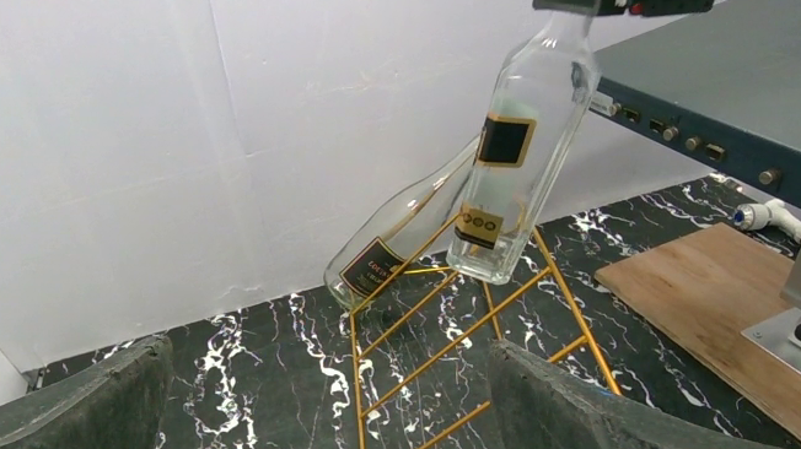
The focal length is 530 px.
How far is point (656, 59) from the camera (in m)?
0.518
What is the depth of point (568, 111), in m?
0.370
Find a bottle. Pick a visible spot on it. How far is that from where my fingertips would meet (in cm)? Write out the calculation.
Where the fingertips would meet: pixel (327, 352), depth ≈ 14.9 cm
Bottle: pixel (549, 75), depth ≈ 35.5 cm
Forward = object depth - fingertip depth = 35.5 - 14.9 = 20.6 cm
Right of the fingertips ≈ 14.7 cm
Down from the fingertips ≈ -16.2 cm
Straight-line distance = √(forward² + right² + down²) = √(20.6² + 14.7² + (-16.2)²) = 30.0 cm
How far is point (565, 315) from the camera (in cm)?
69.3
